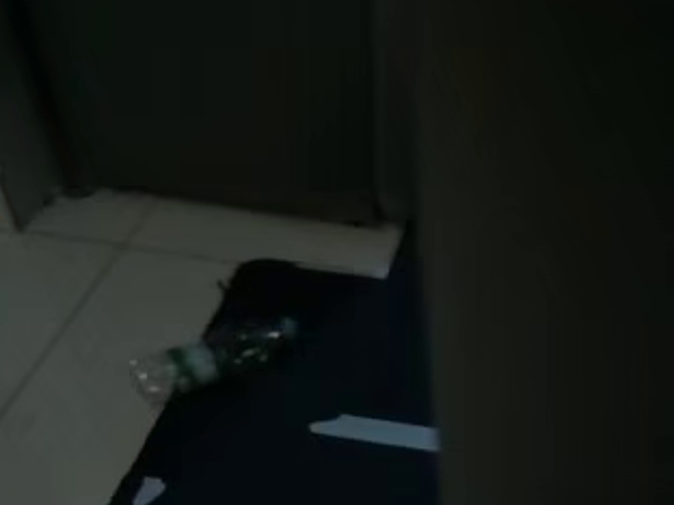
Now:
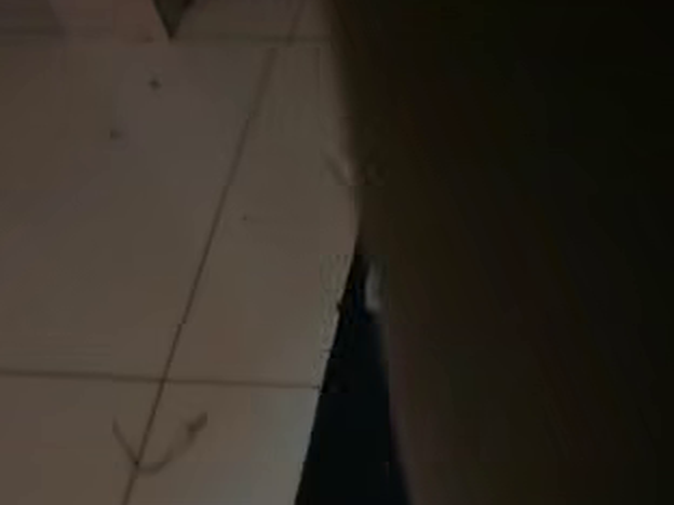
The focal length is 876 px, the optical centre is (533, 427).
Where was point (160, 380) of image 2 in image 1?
out of view
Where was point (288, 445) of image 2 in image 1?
out of view
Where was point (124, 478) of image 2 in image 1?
out of view
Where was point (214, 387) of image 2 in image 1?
out of view
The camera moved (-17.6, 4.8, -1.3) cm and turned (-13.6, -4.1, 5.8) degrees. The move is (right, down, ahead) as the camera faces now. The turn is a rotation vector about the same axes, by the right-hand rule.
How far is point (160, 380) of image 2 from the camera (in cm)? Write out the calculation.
In image 1: out of view, so can't triangulate
Estimated depth ~ 92.4 cm
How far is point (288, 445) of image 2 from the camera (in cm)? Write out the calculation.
In image 1: out of view, so can't triangulate
Estimated depth ~ 88.6 cm
